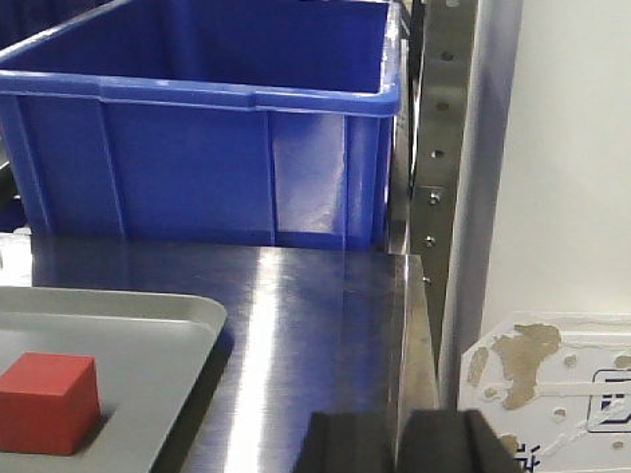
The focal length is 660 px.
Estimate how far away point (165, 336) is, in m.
0.44
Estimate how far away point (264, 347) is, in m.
0.44
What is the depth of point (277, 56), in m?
0.94
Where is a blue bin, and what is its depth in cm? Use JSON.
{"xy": [205, 115], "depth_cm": 54.6}
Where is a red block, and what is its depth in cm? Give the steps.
Pixel: (44, 408)
Edges: (41, 453), (46, 354)
Apparent size = √((46 − 41)² + (453 − 354)²) = 99 px
Physical size ≈ 4.9 cm
Depth = focal length × physical size / apparent size = 660 × 4.9 / 99 = 32.7 cm
